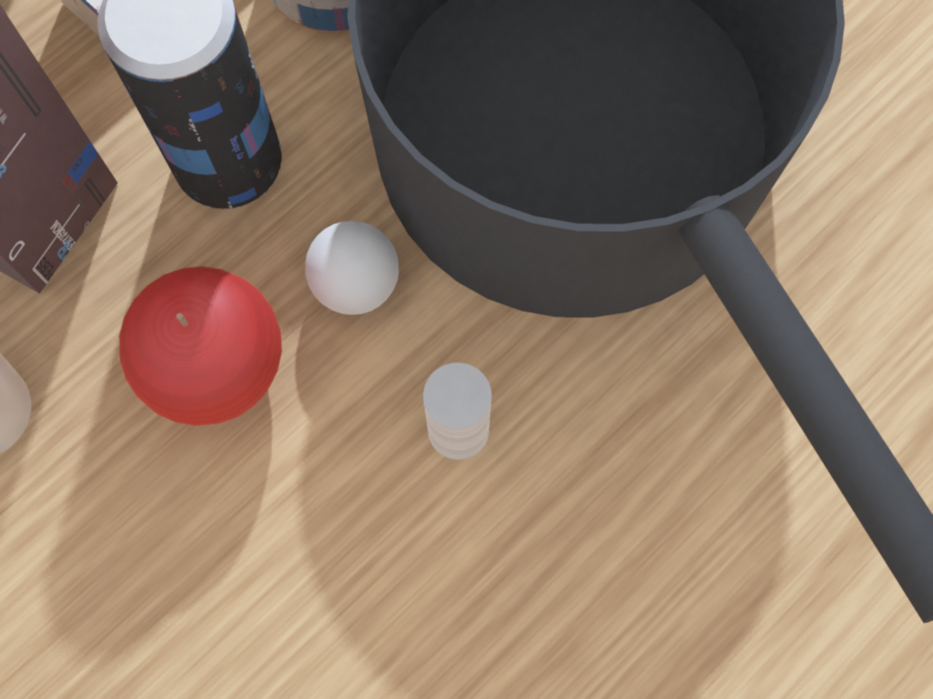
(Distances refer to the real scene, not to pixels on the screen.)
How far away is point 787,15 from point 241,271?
277 millimetres

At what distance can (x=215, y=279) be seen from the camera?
52.1cm

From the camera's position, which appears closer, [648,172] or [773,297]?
[773,297]

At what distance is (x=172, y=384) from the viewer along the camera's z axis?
1.665 feet

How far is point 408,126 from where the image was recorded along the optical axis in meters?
0.599

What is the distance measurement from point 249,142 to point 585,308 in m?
0.168

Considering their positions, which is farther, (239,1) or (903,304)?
(239,1)

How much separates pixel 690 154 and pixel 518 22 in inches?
4.34

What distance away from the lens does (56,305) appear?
1.893 ft

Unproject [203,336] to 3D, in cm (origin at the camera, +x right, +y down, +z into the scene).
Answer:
(-10.9, -0.5, 50.6)

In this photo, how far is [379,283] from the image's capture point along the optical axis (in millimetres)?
544

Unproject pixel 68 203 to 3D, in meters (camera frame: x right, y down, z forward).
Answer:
(-0.182, -0.067, 0.561)

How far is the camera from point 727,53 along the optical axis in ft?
2.002

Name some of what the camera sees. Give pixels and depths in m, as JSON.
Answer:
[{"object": "can", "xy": [196, 95], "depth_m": 0.482}, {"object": "ball", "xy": [351, 267], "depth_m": 0.538}]

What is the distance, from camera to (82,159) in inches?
21.75

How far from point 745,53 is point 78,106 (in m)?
0.332

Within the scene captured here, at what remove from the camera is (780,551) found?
54.4cm

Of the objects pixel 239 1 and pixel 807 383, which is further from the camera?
pixel 239 1
